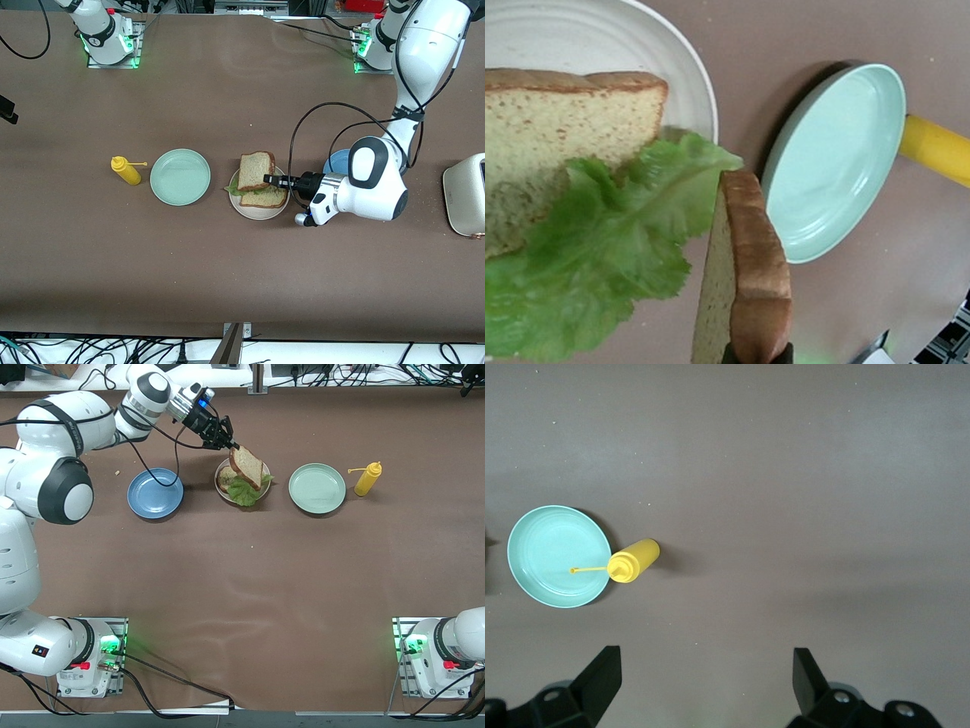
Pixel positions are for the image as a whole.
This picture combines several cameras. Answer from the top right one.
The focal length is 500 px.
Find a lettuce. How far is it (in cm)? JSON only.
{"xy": [592, 254], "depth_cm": 26.7}
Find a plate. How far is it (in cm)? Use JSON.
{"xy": [567, 12], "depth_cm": 22.9}
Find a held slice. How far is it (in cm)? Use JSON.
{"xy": [746, 281], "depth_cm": 15.0}
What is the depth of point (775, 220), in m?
0.448
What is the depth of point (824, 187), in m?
0.504
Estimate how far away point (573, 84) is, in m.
0.234
